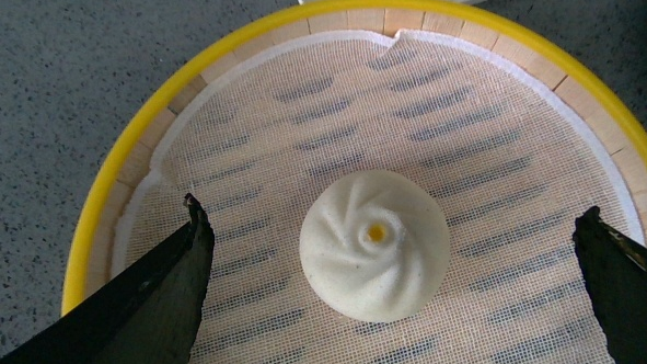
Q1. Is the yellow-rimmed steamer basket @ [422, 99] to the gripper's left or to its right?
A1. Right

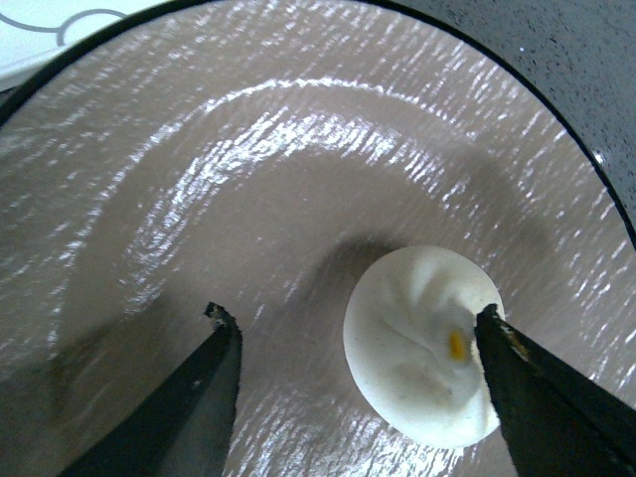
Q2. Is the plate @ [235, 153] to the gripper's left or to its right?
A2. Left

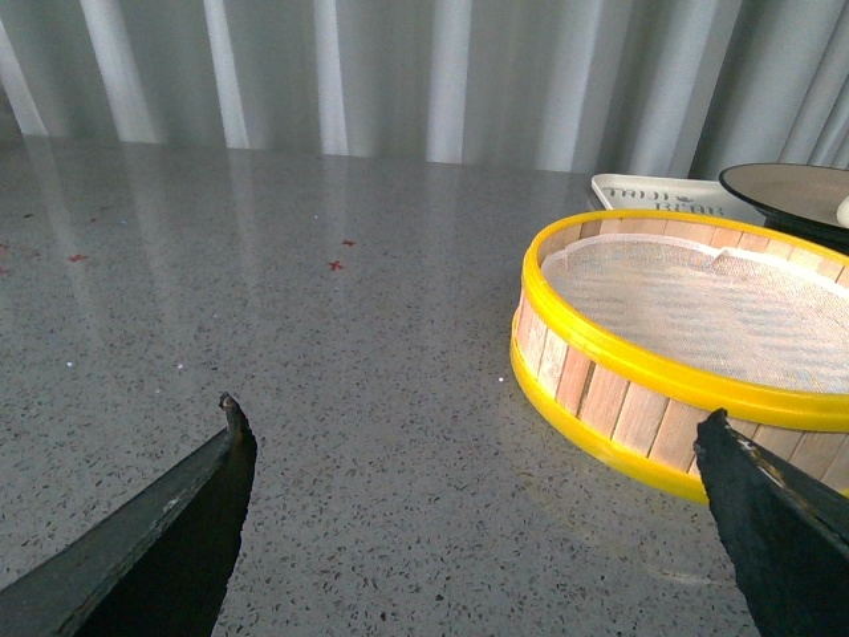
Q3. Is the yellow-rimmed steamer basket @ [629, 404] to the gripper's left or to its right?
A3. Right

